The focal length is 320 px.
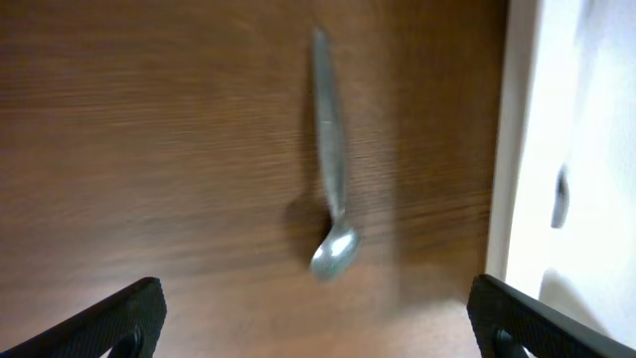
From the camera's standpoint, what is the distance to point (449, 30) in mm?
154

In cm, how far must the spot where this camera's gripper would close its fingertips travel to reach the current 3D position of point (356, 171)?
8.6

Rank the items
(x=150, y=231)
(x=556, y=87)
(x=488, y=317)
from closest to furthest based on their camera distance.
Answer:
(x=488, y=317), (x=556, y=87), (x=150, y=231)

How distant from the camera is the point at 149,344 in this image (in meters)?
0.087

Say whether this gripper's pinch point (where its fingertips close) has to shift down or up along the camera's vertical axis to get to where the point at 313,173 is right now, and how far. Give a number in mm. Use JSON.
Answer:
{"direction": "up", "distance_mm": 37}

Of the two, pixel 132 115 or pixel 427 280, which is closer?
pixel 132 115

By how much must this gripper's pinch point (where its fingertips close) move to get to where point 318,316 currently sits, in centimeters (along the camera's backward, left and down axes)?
(-10.1, -0.1, 5.0)

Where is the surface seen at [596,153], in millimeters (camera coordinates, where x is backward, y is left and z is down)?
(-176, -153, -14)

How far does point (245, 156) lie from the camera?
157mm

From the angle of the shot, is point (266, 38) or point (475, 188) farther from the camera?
point (475, 188)

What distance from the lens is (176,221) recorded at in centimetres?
16.2

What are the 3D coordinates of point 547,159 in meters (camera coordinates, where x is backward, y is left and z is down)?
(-0.129, -0.092, -0.008)

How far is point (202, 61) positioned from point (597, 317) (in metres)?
0.265

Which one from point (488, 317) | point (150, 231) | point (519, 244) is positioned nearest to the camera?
point (488, 317)

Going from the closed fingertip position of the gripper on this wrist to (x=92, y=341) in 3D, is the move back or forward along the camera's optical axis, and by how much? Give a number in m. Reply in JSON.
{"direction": "back", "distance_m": 0.029}

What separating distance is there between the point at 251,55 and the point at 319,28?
0.107 feet

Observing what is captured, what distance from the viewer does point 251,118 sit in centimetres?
15.2

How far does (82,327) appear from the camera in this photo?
0.064 metres

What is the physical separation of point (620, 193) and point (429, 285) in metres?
0.114

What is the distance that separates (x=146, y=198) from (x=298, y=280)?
3.62 inches

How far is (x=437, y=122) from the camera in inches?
6.63

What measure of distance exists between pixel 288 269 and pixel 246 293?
0.027 meters

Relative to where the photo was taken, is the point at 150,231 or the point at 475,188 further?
the point at 475,188

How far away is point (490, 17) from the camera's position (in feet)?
0.511

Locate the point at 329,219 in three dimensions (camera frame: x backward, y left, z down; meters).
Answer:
(-0.176, -0.006, 0.021)

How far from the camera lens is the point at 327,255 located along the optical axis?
0.178 metres

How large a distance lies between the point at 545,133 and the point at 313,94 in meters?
0.098
